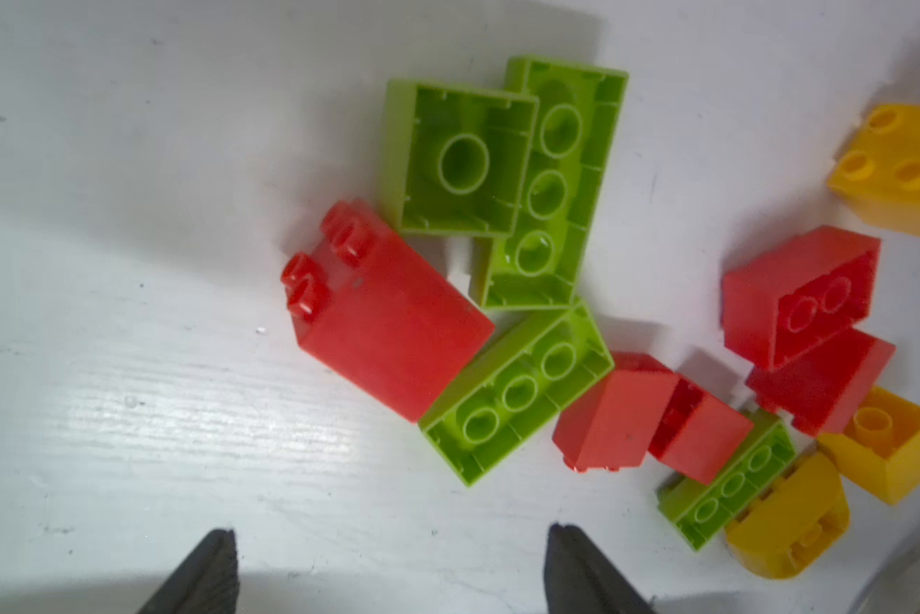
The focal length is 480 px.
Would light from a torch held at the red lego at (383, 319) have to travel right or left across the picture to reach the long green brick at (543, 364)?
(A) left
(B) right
B

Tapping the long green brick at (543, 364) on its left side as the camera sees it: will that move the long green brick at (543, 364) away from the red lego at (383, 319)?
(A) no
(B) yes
B

